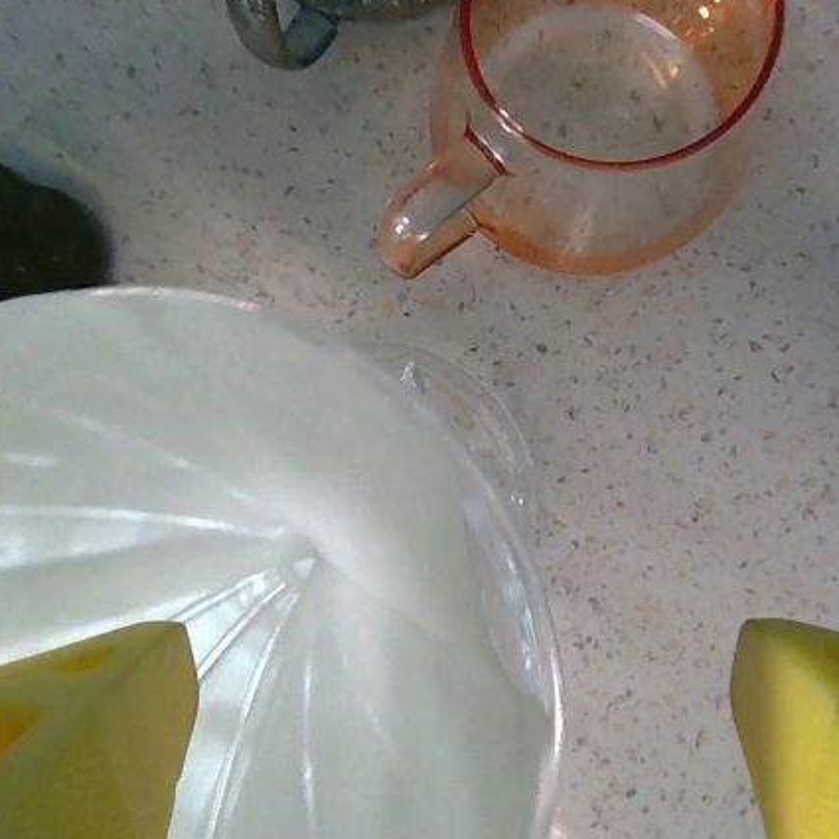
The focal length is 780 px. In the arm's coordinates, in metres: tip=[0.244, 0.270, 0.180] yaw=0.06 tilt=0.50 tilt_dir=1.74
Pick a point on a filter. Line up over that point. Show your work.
Filter: pixel (76, 486)
Spot straight below the gripper: (492, 495)
Offset right in the picture ≈ -0.060 m
Offset up in the picture ≈ 0.019 m
Picture right, in the arm's axes = (cos(yaw), sin(yaw)) = (cos(0.06), sin(0.06)) = (0.998, 0.060)
Picture up, in the arm's axes = (-sin(yaw), cos(yaw)) = (-0.060, 0.998)
Move = offset right × picture right + offset up × picture up = -0.060 × (0.998, 0.060) + 0.019 × (-0.060, 0.998) = (-0.061, 0.015) m
Target = tip + move = (0.244, 0.270) + (-0.061, 0.015) = (0.183, 0.285) m
Distance to move = √((-0.061)² + 0.015²) = 0.063 m
Lined up before the move (within 0.02 m)? 0.063 ≥ 0.02, so no
